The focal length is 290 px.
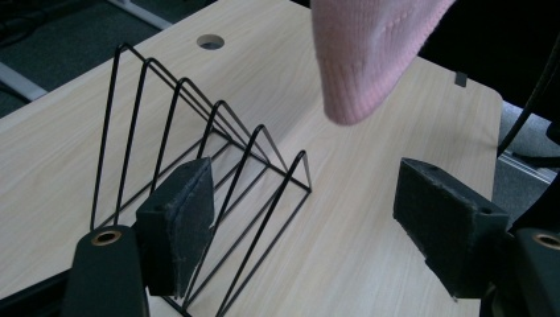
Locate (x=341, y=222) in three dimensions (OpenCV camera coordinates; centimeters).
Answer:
(7.4, 7.7, 34.7)

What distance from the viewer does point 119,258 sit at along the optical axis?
0.060 metres

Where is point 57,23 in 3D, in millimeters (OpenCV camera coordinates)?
(-1250, -762, 1596)

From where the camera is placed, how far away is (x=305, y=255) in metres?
0.317

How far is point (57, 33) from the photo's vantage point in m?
1.546

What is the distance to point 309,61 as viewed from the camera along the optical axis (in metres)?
0.529

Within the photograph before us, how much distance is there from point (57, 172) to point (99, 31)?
5.438 ft

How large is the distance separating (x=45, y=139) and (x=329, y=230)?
1.217 feet

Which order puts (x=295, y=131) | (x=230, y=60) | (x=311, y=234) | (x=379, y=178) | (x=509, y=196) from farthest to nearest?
(x=509, y=196), (x=230, y=60), (x=295, y=131), (x=379, y=178), (x=311, y=234)

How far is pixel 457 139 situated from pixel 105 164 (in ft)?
1.700

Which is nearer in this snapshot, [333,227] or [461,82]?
[333,227]

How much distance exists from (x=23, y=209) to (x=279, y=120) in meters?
0.322

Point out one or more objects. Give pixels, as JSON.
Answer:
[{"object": "rack", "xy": [208, 134]}]

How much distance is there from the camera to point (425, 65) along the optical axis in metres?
0.577

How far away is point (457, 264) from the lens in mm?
68

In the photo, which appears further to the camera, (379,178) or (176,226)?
(379,178)

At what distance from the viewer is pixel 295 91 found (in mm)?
475

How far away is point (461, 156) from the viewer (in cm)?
44.3
